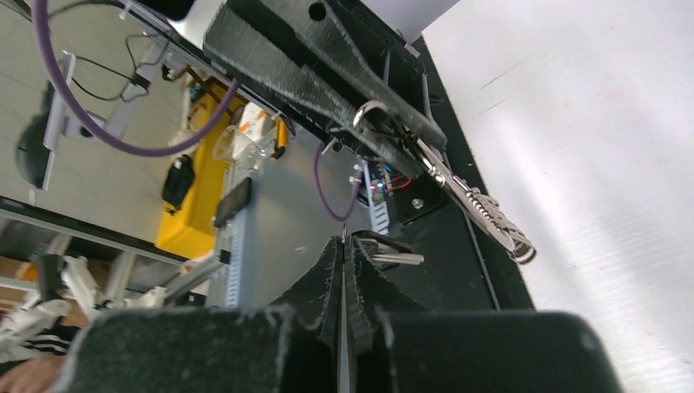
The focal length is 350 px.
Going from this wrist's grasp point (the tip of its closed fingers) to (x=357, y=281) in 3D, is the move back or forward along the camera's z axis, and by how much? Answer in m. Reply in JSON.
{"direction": "back", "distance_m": 0.055}

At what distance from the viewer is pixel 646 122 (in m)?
0.319

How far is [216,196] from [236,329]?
98.90 inches

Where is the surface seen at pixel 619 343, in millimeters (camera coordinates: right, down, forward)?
(210, 111, 270)

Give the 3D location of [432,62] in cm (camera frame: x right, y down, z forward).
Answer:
(13.5, -21.8, 56.0)

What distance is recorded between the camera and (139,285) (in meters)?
2.494

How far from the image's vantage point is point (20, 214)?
2031 mm

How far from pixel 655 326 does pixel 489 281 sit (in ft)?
0.432

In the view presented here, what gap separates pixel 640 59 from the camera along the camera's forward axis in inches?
13.59

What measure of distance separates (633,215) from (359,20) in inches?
11.24

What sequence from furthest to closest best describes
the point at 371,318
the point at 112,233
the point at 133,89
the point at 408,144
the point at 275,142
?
the point at 112,233 > the point at 275,142 > the point at 133,89 > the point at 408,144 > the point at 371,318

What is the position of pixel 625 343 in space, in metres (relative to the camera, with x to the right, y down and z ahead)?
(0.213, 0.110, 0.268)

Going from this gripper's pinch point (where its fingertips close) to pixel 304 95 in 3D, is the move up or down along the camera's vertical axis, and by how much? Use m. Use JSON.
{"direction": "up", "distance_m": 0.063}

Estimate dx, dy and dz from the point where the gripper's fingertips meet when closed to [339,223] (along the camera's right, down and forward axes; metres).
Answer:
(-0.012, 0.021, 0.407)

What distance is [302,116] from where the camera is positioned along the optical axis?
0.199m

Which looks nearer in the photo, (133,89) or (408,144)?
(408,144)

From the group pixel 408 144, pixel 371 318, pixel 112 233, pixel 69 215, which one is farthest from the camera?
pixel 112 233

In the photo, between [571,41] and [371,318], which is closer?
[371,318]

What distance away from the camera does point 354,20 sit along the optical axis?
0.173 metres

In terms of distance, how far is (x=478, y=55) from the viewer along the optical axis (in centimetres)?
49.7

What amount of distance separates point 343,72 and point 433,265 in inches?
12.33

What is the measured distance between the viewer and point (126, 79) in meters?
0.630

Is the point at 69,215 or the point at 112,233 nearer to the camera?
the point at 69,215

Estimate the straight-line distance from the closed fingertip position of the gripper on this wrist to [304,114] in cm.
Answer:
8.0

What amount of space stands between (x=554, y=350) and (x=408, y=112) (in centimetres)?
11.0

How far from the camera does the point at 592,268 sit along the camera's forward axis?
302mm

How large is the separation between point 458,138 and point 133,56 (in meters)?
0.583
